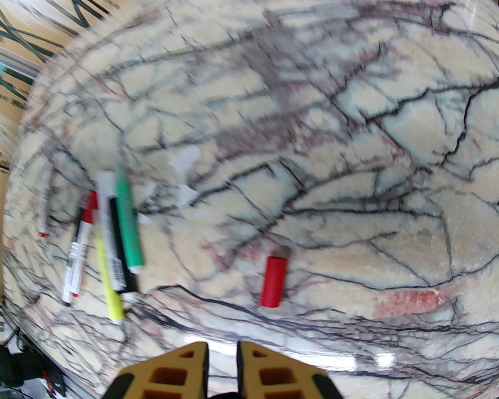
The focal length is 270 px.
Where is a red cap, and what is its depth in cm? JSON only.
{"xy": [273, 281], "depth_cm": 18.4}
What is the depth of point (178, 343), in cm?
22.5
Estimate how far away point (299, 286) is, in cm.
18.9
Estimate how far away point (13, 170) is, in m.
0.486
